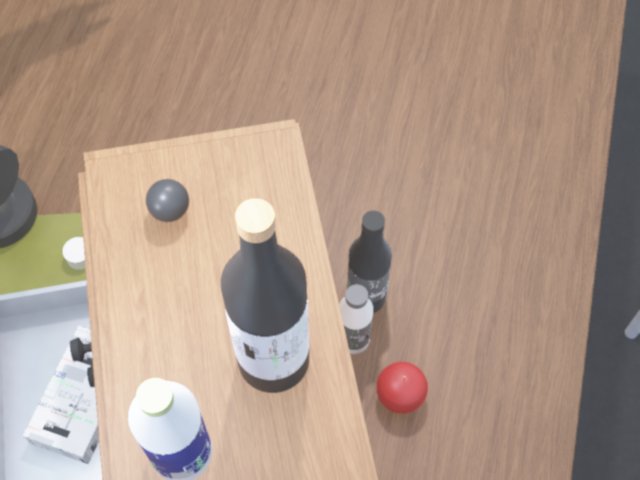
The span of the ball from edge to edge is 5 cm.
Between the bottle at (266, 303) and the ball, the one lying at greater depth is the ball.
